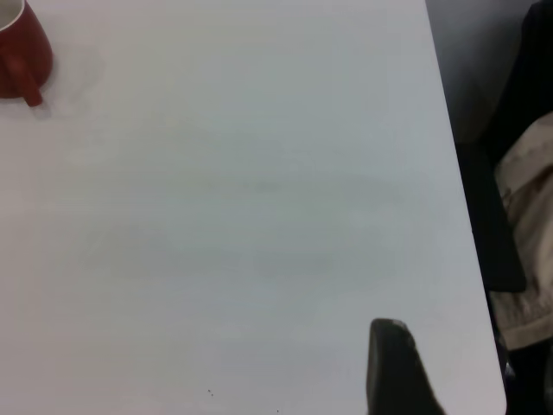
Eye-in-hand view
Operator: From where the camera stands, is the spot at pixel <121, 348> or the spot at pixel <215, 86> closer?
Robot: Should be the spot at pixel <121, 348>.
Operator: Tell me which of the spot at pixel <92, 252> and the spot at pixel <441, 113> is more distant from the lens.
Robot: The spot at pixel <441, 113> is the more distant one.
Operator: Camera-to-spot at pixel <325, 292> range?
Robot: That's 0.490 meters.
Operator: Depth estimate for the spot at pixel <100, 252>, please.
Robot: 0.496 meters or so.
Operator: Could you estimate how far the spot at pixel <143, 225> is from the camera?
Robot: Estimated at 0.513 meters.
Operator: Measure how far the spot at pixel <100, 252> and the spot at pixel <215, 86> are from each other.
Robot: Close to 0.233 meters.
